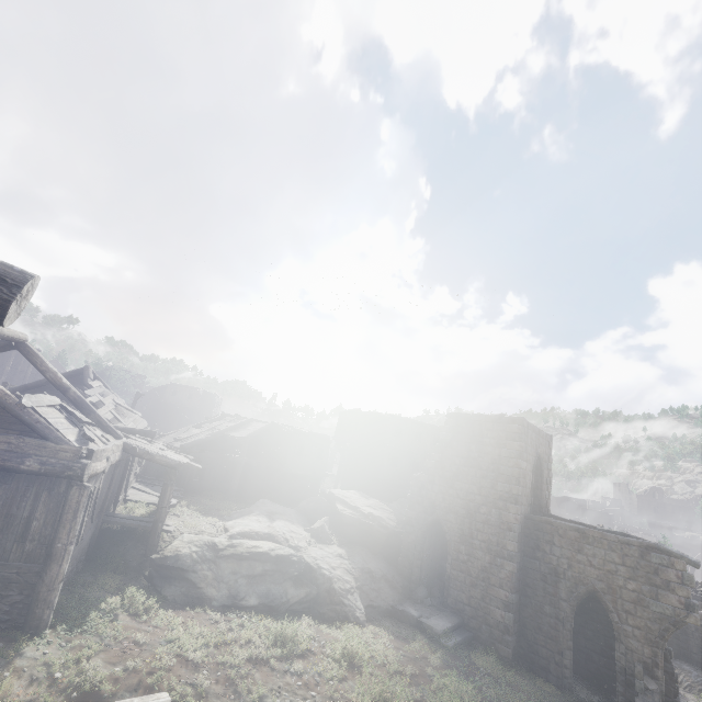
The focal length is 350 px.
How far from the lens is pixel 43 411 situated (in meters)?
9.95

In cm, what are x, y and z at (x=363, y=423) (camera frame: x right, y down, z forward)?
(124, 718, 3456)

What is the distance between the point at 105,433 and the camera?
45.1 ft

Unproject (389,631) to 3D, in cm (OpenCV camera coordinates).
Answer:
(162, 1163, 1457)

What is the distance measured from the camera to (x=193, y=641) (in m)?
9.74

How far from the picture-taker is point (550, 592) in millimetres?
15750

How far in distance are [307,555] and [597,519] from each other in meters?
84.1

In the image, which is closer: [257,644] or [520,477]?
[257,644]

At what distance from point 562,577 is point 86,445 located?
1951 cm

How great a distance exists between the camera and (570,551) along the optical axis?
15.8 meters

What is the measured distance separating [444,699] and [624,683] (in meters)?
8.52

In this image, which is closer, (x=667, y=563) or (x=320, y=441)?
(x=667, y=563)

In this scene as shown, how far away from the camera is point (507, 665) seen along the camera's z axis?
14945 mm

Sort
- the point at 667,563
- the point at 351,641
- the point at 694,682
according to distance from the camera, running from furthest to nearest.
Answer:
the point at 694,682 → the point at 667,563 → the point at 351,641

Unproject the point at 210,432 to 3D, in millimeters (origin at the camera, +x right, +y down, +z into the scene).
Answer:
(-11062, 6413, 27547)

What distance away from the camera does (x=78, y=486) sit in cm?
944

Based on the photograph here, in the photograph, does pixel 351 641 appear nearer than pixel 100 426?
Yes

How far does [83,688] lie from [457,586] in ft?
50.1

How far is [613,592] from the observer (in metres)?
14.4

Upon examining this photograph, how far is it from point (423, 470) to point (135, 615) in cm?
1446

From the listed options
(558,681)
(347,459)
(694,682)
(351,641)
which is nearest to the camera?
(351,641)

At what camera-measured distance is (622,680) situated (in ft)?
44.1

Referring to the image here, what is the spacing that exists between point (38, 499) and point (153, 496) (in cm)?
1153
